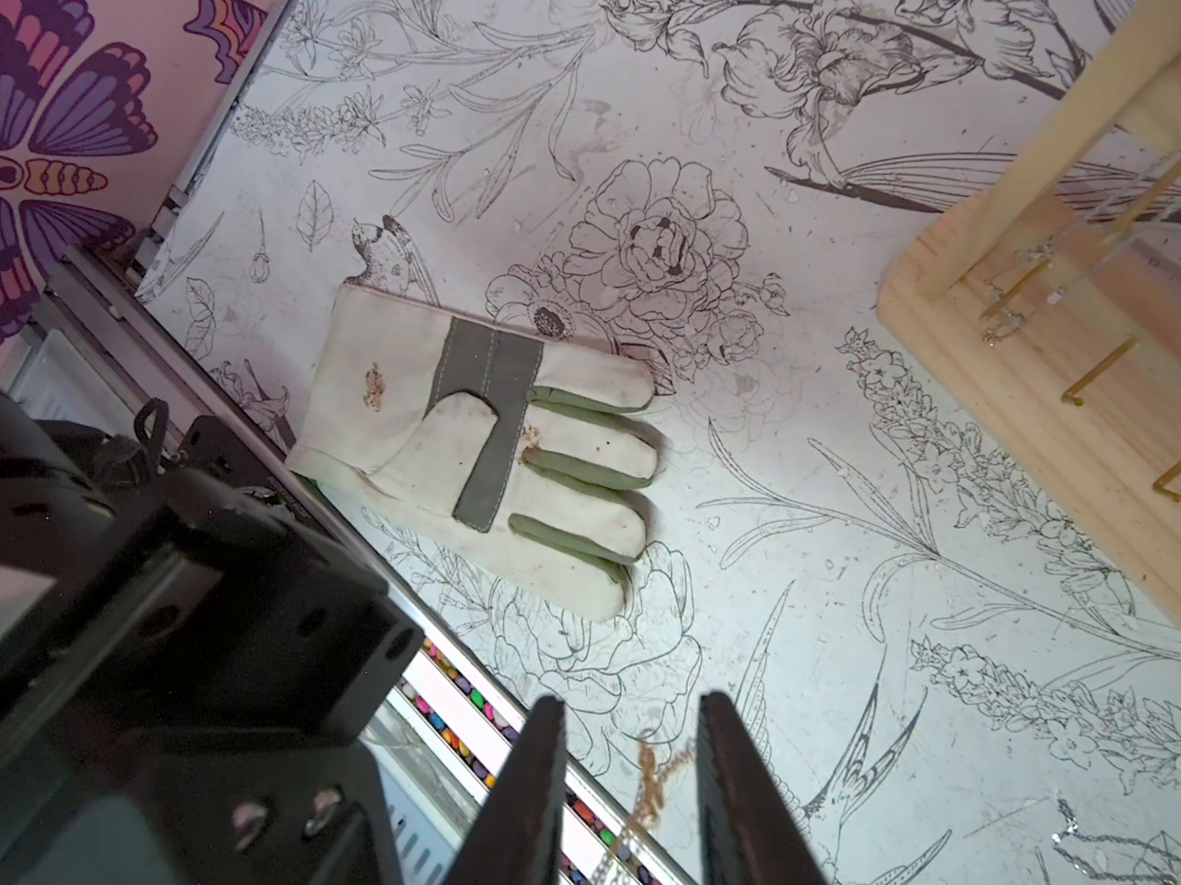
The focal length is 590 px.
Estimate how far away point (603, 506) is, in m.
0.34
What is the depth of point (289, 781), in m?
0.10
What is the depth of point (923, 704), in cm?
30.1
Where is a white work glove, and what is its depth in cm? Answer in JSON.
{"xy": [464, 427], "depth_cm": 38.1}
